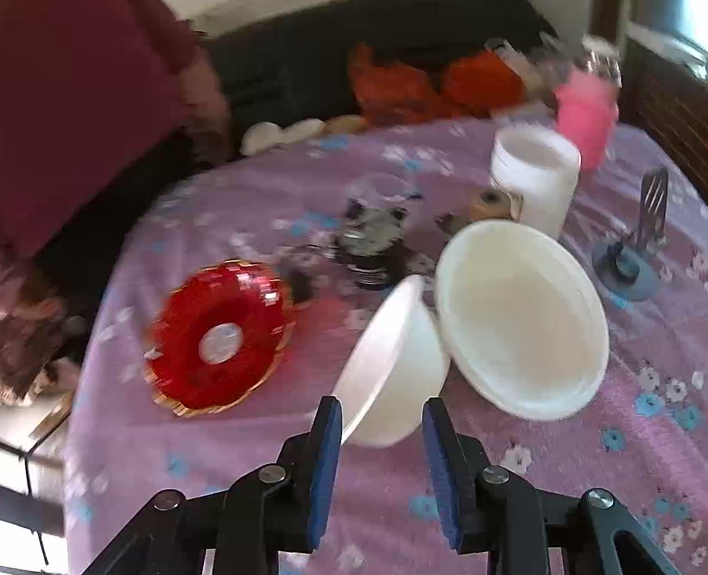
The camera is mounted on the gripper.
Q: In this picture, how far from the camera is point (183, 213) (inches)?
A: 18.9
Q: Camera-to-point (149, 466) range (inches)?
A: 10.5
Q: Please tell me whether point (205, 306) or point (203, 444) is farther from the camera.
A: point (205, 306)
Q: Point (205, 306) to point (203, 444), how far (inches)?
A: 5.7
